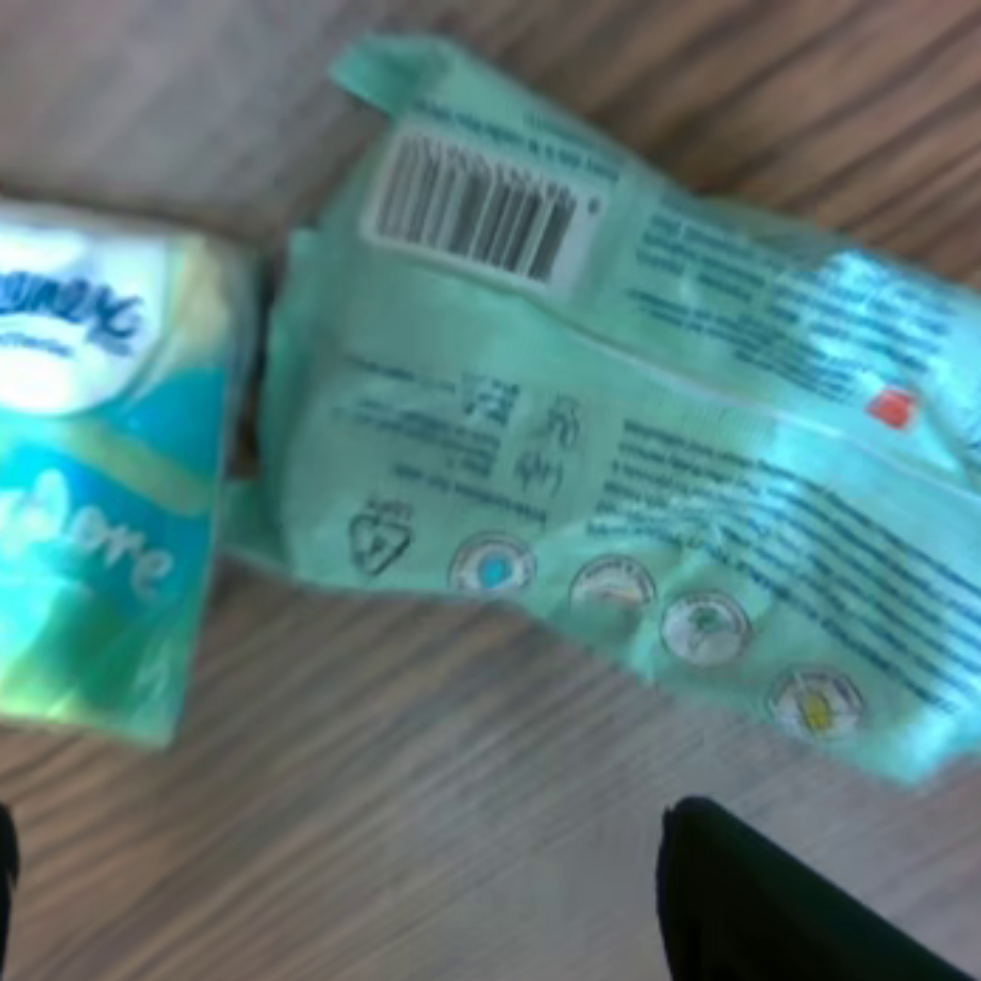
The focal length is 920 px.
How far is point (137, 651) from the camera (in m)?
0.133
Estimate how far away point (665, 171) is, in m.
0.137
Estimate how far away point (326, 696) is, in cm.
16.9
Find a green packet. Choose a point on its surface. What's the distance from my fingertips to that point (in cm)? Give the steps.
Where the fingertips would meet: at (354, 841), depth ~ 9.5 cm
Green packet: at (643, 419), depth ~ 12.6 cm
Ahead = object depth - fingertip depth = 12.6 - 9.5 = 3.1 cm
Right of the fingertips ~ 4.0 cm
Down from the fingertips ~ -4.7 cm
Distance = sqrt(ahead**2 + right**2 + down**2) = sqrt(3.1**2 + 4.0**2 + (-4.7)**2) = 6.9 cm
